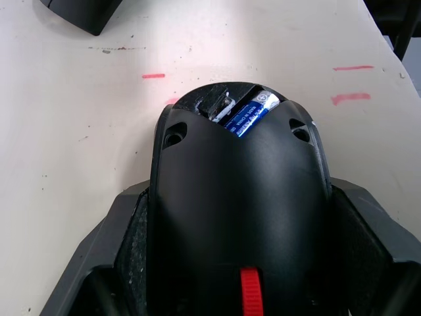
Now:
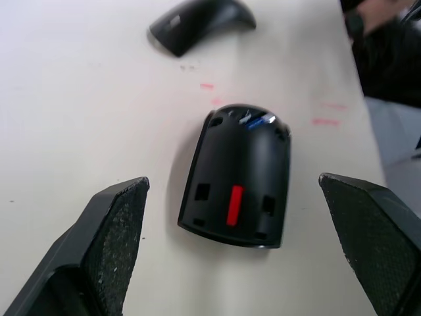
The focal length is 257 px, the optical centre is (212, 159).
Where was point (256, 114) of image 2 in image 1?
moved
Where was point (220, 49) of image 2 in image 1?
[159, 10]
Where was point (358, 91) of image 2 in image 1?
[379, 36]
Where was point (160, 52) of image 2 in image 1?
[66, 32]
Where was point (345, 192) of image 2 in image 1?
on the gripper
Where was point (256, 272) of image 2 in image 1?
out of view
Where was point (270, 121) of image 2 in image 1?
moved
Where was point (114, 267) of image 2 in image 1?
on the gripper
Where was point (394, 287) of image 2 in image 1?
on the gripper
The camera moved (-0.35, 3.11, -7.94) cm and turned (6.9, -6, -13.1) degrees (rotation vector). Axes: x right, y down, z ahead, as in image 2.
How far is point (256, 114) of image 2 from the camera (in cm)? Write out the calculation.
In image 1: it moved, so can't triangulate
Estimated depth ≈ 16.9 cm
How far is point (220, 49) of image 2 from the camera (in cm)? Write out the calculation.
In image 1: (159, 10)
Lens distortion: small
Without the rotation = (159, 10) rotated by (-6.9, 6, 13.1) degrees = (218, 45)
Shift in y = 45 - 49 = -4 px, too small to triangulate
Estimated depth ≈ 24.4 cm
